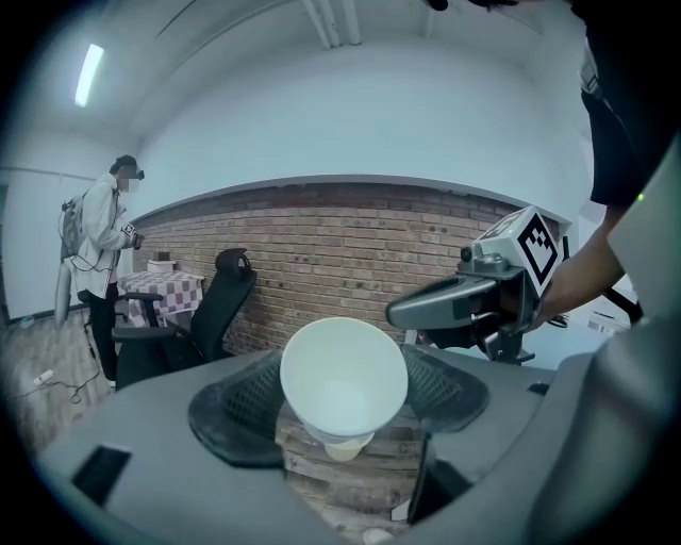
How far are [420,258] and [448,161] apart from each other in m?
0.548

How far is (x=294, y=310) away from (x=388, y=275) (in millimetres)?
641

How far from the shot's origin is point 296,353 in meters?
0.079

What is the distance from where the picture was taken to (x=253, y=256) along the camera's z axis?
104.2 centimetres

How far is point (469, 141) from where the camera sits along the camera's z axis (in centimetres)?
60.9

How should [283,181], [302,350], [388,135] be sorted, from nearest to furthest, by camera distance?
[302,350] < [388,135] < [283,181]

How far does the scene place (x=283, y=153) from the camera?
80.3 centimetres

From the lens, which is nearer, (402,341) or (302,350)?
(302,350)

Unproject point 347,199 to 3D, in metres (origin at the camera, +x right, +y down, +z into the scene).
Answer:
(0.025, -0.414, 0.896)

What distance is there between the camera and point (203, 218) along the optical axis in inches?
43.97

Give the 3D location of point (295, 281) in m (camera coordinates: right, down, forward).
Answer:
(-0.304, 0.072, 0.999)

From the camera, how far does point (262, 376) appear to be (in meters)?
0.062

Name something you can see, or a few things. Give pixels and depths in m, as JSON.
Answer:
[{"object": "paper cup", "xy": [344, 376], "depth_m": 0.083}]

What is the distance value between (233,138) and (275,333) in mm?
1491

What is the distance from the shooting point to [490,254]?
0.466 feet

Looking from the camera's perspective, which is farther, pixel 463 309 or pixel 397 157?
pixel 397 157

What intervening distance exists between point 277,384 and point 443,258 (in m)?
0.980

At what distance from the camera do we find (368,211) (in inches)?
34.74
